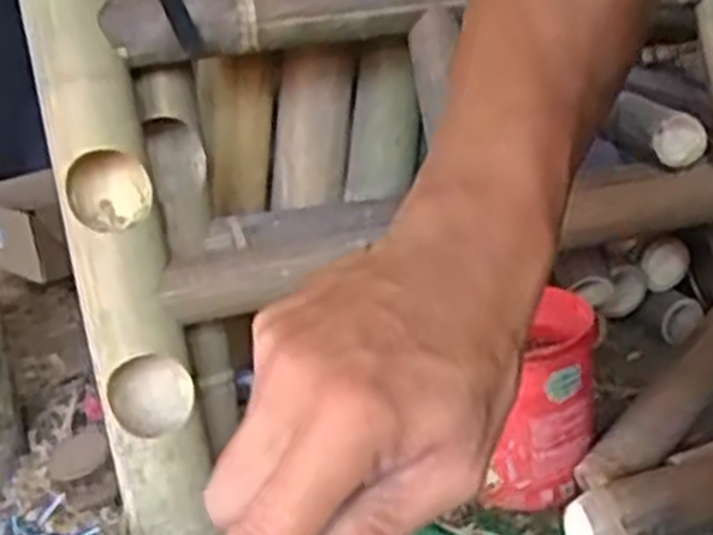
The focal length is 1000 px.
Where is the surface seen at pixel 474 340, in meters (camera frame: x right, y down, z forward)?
(0.036, 0.022, 0.301)

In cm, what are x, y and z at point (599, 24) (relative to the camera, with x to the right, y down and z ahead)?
(9.2, -9.2, 37.3)

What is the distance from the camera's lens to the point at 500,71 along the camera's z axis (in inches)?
14.26

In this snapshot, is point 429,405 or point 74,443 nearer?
point 429,405

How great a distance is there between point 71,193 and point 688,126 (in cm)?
58.6

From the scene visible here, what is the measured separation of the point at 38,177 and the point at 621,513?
1.138 m

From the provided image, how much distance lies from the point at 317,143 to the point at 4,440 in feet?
1.377

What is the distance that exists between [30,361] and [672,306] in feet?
2.522

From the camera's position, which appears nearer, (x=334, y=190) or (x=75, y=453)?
(x=75, y=453)

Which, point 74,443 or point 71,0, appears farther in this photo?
point 74,443

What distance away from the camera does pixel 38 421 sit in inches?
42.97

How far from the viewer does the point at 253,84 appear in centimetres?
100.3

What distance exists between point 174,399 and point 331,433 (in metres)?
0.625

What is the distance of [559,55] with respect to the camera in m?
0.362

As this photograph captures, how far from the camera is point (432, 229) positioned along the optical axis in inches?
12.99

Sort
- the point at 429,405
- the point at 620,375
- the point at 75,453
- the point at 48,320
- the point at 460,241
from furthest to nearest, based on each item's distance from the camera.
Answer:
the point at 48,320 > the point at 620,375 > the point at 75,453 > the point at 460,241 > the point at 429,405

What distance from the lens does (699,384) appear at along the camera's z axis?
0.873 m

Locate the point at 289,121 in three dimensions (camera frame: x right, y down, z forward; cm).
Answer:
(-6.9, -15.2, 104.6)

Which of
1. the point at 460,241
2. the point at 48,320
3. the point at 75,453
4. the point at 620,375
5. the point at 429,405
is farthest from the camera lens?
the point at 48,320

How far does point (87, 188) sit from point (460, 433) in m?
0.609

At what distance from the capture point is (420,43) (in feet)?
2.938

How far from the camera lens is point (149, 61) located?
0.848m

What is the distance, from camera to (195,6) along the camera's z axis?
852 millimetres
